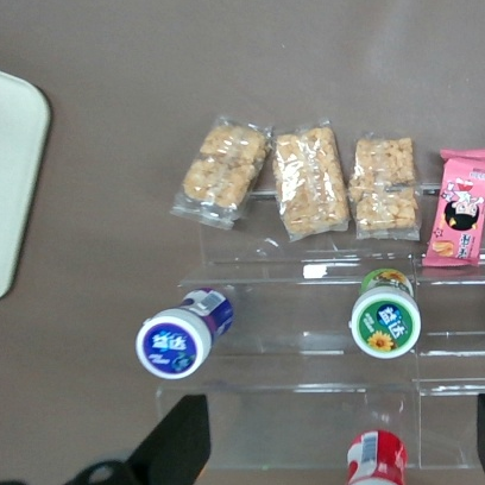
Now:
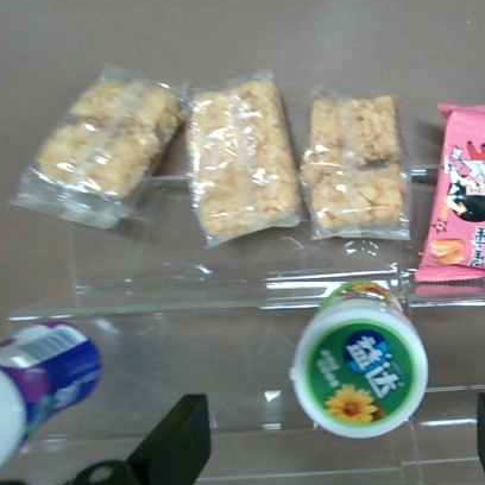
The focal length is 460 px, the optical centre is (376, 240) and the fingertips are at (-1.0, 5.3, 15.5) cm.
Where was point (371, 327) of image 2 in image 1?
[391, 303]
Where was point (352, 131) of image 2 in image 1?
[383, 165]
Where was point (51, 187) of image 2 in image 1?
[192, 202]
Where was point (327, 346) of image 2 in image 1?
[368, 311]
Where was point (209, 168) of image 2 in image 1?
[289, 188]
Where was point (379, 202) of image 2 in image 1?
[400, 216]
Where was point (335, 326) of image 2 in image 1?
[372, 301]
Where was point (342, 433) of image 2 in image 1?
[375, 355]
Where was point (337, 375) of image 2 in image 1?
[373, 326]
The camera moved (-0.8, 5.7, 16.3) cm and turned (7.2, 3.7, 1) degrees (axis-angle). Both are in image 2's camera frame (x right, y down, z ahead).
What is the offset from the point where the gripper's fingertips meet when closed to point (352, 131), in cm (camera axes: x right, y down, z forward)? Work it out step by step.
Match in image 1: (383, 165)
Lens distortion: small
With the camera's turn undone = (383, 165) rotated by (-7.2, -3.7, -1) degrees = (353, 224)
Disparity in y = 224 - 131 = 93 px
Pixels from centre = 224 - 240 = -16 px
Depth = (focal length * move down - pixels from centre * move ahead) / disparity = (460 * 5.7 - (-16) * 16.3) / 93 = (2622 - (-260.8)) / 93 = 2882.8 / 93 = 31.0 cm
Right of the camera = (x - centre x) * depth / focal length = (352 - 376) * 31.0 / 460 = -1.6 cm
Down from the camera = (y - centre y) * depth / focal length = (131 - 240) * 31.0 / 460 = -7.3 cm
From the fingertips = (right, down, depth) - fingertips = (-1.6, -7.3, 31.0) - (-1.0, 5.3, 15.5) = (-0.6, -12.6, 15.5) cm
Between the fingers? no
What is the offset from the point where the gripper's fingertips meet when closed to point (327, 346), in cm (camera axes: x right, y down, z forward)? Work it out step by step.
Match in image 1: (368, 311)
Lens distortion: small
With the camera's turn undone = (368, 311) rotated by (-7.2, -3.7, -1) degrees = (339, 372)
Disparity in y = 372 - 346 = 26 px
Pixels from centre = 372 - 240 = 132 px
Depth = (focal length * move down - pixels from centre * move ahead) / disparity = (460 * 5.7 - 132 * 16.3) / 26 = (2622 - 2151.6) / 26 = 470.4 / 26 = 18.1 cm
Right of the camera = (x - centre x) * depth / focal length = (327 - 376) * 18.1 / 460 = -1.9 cm
Down from the camera = (y - centre y) * depth / focal length = (346 - 240) * 18.1 / 460 = 4.2 cm
From the fingertips = (right, down, depth) - fingertips = (-1.9, 4.2, 18.1) - (-1.0, 5.3, 15.5) = (-0.9, -1.1, 2.6) cm
Between the fingers? no
